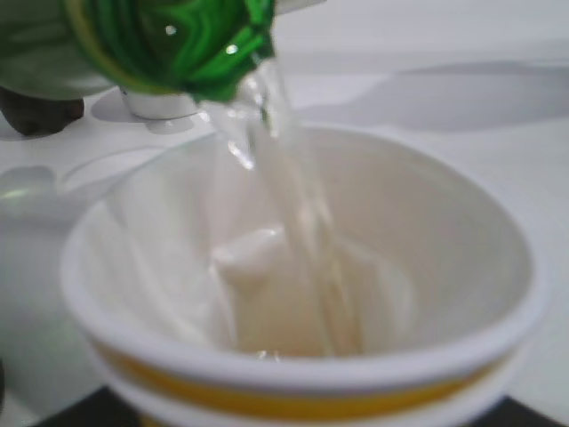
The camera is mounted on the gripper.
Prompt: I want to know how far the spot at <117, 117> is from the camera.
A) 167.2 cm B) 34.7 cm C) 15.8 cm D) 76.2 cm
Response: B

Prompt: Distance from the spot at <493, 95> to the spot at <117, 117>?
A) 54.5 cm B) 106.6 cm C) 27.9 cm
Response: C

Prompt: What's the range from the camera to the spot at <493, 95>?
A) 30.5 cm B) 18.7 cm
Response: A

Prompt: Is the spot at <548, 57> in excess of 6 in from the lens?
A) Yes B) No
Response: A

